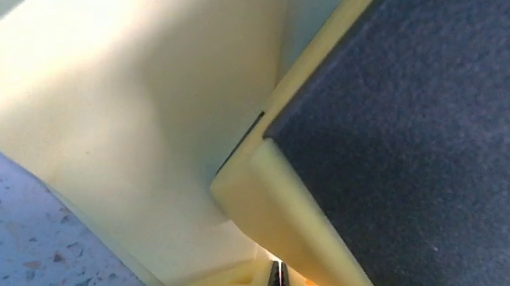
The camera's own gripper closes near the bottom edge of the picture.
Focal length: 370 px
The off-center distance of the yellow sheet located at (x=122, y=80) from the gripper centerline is 1.2 inches to the left.
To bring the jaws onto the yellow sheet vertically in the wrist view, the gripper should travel 2.0 inches up.
